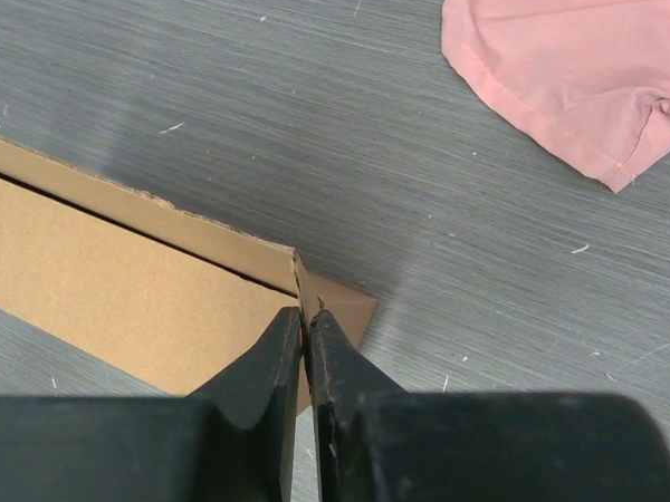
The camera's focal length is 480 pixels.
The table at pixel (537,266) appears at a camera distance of 35.1 centimetres.
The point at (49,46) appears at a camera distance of 45.8 centimetres.
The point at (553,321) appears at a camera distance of 34.5 centimetres.
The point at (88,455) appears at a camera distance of 3.0 centimetres.
